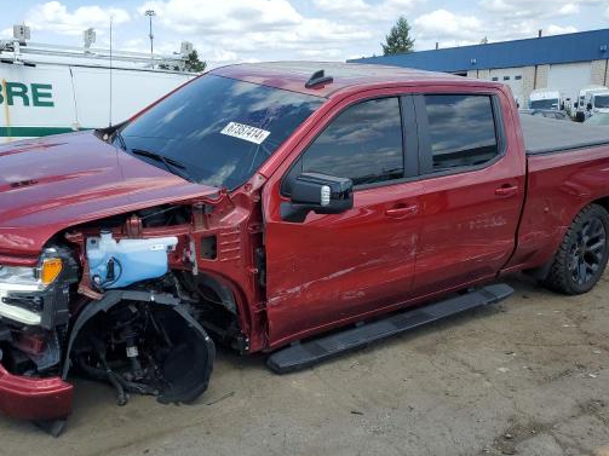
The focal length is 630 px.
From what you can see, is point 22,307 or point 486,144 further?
point 486,144

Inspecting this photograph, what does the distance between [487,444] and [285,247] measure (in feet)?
4.85

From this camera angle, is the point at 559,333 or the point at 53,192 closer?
the point at 53,192

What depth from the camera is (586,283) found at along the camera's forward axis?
5730mm

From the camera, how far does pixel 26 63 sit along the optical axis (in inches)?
280

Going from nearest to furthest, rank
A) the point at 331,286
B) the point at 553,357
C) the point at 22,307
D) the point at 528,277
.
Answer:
the point at 22,307
the point at 331,286
the point at 553,357
the point at 528,277

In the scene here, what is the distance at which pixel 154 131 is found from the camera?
409 centimetres

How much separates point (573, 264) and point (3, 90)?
6208mm

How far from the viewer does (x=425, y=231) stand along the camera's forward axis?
4078mm

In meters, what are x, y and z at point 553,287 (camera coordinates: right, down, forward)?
(2.22, 0.53, 5.64)

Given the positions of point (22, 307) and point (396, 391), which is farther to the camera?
point (396, 391)

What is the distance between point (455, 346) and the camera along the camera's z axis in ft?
14.7

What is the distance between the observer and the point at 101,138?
4.27m

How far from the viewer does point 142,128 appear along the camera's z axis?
4.22 m

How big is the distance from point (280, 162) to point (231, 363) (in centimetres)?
137

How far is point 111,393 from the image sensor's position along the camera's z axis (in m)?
3.48

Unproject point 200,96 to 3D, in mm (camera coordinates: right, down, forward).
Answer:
(-712, -900, 4285)

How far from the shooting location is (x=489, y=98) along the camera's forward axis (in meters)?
4.69

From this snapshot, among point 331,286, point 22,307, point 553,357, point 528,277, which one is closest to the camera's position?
point 22,307

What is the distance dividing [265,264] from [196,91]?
1.63m

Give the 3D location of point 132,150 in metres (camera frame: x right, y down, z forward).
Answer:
(-1.07, -0.48, 3.87)

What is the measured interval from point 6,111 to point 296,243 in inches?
200

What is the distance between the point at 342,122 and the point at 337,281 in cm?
94
